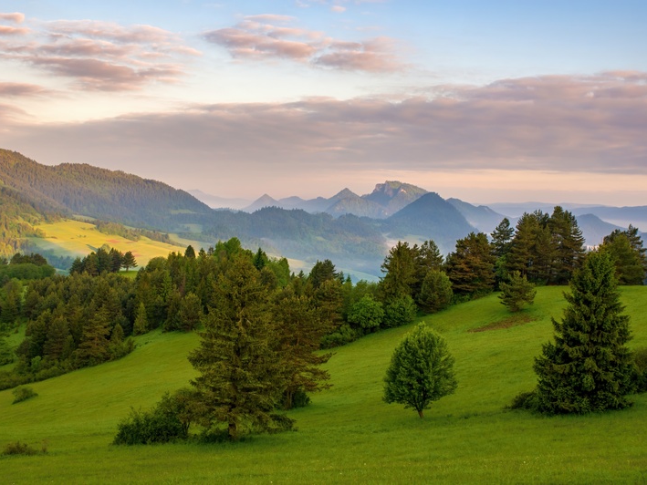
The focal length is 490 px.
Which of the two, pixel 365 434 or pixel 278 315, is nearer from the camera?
pixel 365 434

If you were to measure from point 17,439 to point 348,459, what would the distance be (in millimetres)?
31124

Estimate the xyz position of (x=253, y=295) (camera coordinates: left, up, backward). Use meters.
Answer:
(4.89, -3.73, -34.06)

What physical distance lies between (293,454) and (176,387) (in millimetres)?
38711

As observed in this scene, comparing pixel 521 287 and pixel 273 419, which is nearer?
pixel 273 419

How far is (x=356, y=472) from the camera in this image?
81.1ft

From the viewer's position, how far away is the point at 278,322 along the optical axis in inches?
1751

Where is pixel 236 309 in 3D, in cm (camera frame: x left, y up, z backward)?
(597, -463, -3366)

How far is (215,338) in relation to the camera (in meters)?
33.3

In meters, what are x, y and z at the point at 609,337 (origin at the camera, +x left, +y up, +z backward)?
(-19.44, -6.52, -33.75)

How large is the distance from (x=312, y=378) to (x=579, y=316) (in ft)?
81.3

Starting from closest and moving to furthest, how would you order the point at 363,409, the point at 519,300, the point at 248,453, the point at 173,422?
the point at 248,453
the point at 173,422
the point at 363,409
the point at 519,300

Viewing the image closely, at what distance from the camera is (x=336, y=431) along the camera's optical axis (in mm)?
36915

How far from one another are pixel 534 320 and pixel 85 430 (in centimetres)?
5599

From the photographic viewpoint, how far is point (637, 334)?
50.7m

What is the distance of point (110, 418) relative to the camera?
174 ft

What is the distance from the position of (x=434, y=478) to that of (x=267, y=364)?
14.6m

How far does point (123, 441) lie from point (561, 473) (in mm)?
29517

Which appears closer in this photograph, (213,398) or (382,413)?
(213,398)

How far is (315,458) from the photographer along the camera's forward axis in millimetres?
28988

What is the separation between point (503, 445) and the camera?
28.8 metres

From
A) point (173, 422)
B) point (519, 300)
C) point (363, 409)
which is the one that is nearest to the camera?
point (173, 422)

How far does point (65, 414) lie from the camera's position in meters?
62.3
